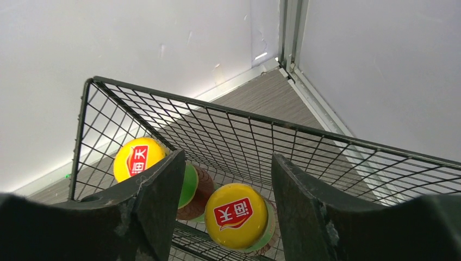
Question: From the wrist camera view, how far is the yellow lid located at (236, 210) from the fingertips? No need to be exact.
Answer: Approximately 4 cm.

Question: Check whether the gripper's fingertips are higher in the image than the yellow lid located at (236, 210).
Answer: Yes.

